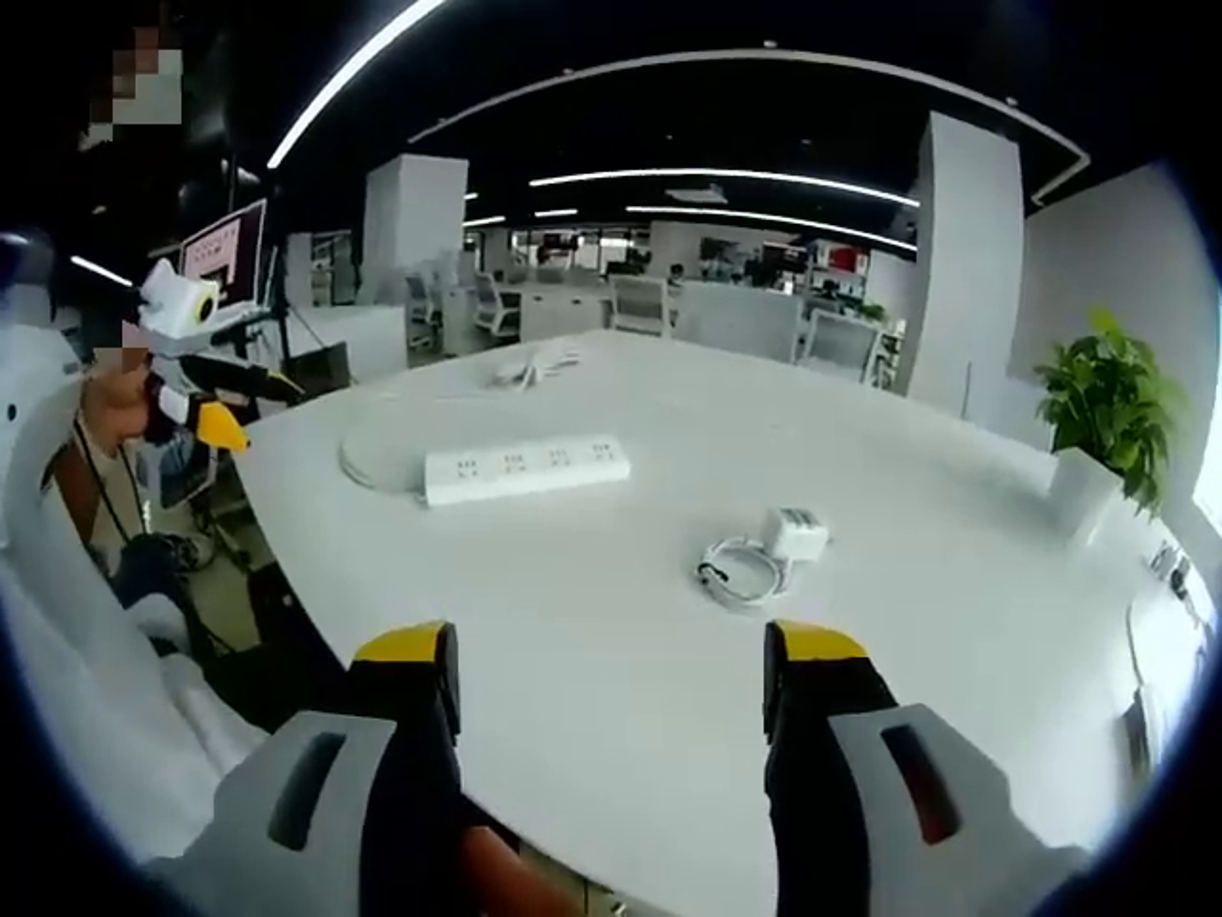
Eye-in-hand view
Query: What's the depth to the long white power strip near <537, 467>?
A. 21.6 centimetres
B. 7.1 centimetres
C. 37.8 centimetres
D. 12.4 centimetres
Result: C
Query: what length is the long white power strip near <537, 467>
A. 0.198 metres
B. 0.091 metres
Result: A
